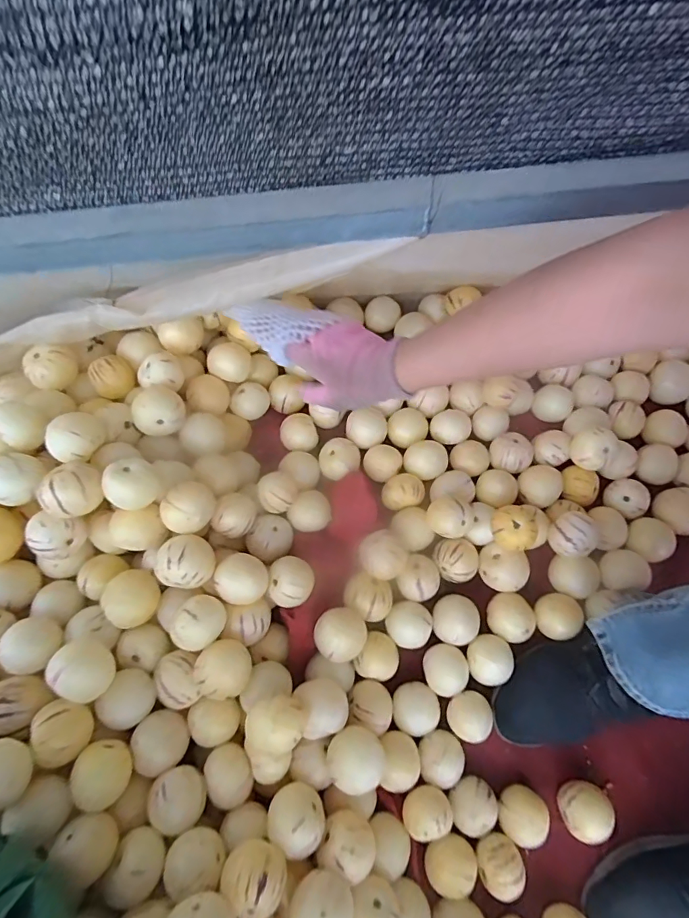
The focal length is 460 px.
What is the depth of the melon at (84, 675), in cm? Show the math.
Endpoints: (44, 672), (116, 672)
Physical size ≈ 6.3 cm
Apparent size = 116 − 44 = 72 px
Distance from the camera = focal length × physical size / apparent size = 460 × 6.3 / 72 = 40.2 cm
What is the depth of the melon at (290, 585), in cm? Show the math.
Endpoints: (290, 555), (290, 608)
Physical size ≈ 5.4 cm
Apparent size = 608 − 555 = 53 px
Distance from the camera = focal length × physical size / apparent size = 460 × 5.4 / 53 = 46.9 cm
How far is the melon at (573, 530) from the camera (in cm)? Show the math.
Endpoints: (548, 535), (599, 535)
Physical size ≈ 5.6 cm
Apparent size = 599 − 548 = 51 px
Distance from the camera = focal length × physical size / apparent size = 460 × 5.6 / 51 = 50.5 cm
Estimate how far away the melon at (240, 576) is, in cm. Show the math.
Endpoints: (212, 579), (268, 579)
Physical size ≈ 5.5 cm
Apparent size = 268 − 212 = 56 px
Distance from the camera = focal length × physical size / apparent size = 460 × 5.5 / 56 = 45.2 cm
